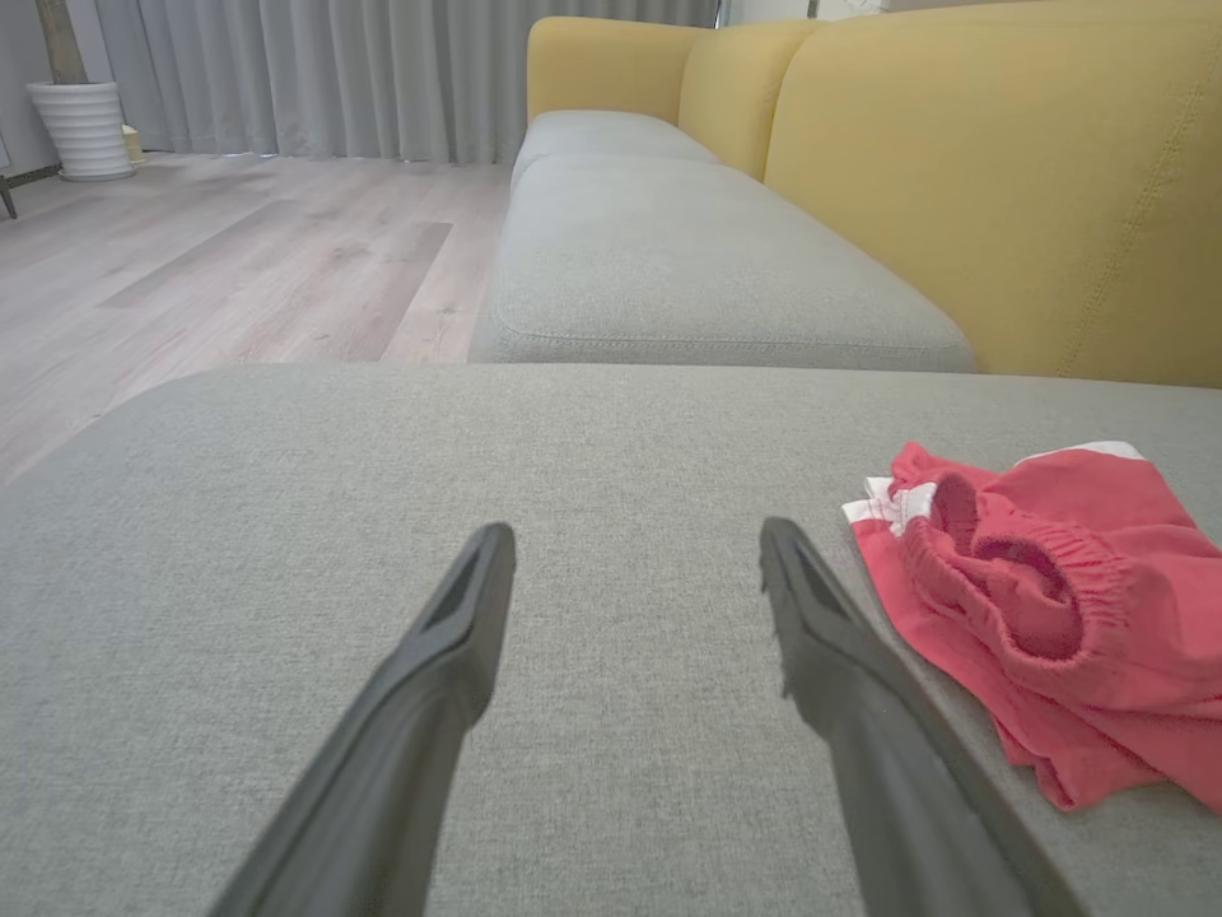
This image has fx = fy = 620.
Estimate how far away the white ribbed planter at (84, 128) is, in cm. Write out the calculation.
Real span ≈ 27.4 cm
Endpoints: (51, 135), (121, 121)
Span in the image = sqrt((121 - 51)^2 + (135 - 121)^2) = 71 px
Distance from the camera = focal length * real span / span in the image = 620 * 27.4 / 71 = 239.3 cm
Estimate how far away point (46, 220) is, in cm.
200.5
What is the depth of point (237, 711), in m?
0.213
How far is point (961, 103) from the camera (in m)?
0.785
